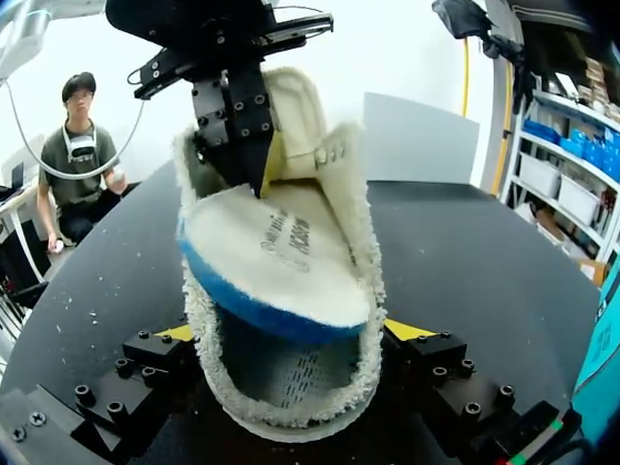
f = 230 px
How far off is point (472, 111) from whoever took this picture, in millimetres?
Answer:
It's 1129 mm away.
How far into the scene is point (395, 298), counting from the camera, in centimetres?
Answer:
That's 14.5 cm.
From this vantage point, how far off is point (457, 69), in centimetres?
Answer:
Roughly 116.2 cm from the viewpoint.
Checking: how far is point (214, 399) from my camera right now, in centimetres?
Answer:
Maybe 7.6 cm.
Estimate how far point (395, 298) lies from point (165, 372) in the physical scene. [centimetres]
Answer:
approx 13.8 cm
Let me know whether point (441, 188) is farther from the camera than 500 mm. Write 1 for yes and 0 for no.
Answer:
0
